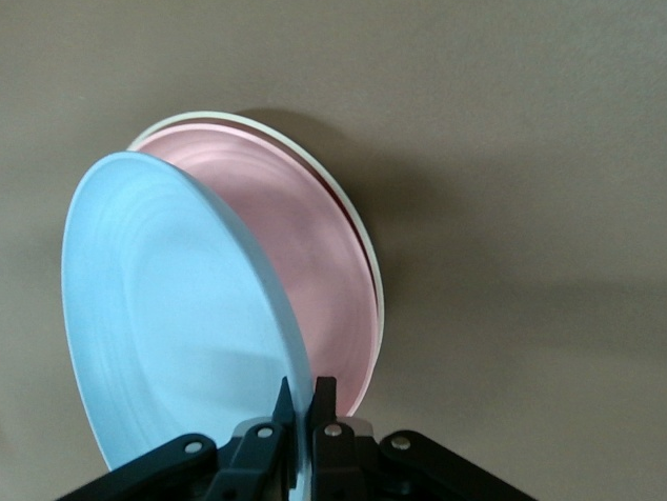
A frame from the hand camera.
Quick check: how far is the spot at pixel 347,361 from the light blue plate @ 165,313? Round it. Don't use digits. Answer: Four inches
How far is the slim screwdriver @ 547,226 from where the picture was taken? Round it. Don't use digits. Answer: No slim screwdriver in this image
